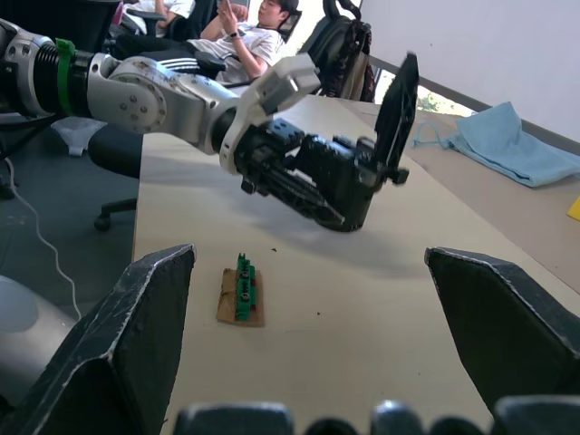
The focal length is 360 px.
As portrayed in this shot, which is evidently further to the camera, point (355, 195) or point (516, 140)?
point (516, 140)

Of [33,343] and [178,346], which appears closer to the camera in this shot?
[178,346]

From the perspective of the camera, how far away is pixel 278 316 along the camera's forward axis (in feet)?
0.756

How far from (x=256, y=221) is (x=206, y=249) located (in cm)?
6.0

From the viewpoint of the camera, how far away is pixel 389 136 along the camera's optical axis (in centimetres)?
25.4

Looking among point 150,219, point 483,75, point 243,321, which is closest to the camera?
point 243,321

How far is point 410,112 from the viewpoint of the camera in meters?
0.246

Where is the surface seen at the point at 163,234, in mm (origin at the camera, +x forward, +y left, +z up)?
(274, 98, -14)

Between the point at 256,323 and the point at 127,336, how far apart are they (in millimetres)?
167

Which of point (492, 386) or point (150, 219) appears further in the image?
point (150, 219)

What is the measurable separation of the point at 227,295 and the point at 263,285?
0.029 m

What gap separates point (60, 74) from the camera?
279 millimetres

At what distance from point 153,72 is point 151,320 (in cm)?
27.7

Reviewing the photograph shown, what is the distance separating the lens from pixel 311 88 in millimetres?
272

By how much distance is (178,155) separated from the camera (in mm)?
389

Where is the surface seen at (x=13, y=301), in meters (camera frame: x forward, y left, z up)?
(0.330, 0.261, -0.080)

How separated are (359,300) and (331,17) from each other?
3.196 ft

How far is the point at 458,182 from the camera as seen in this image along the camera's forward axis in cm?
49.8

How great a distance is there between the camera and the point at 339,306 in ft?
0.813

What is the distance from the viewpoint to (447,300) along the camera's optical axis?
92 millimetres

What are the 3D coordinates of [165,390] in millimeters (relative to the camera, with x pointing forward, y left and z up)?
(76, 27, -38)

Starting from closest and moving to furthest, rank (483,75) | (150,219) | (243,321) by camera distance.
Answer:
(243,321), (150,219), (483,75)
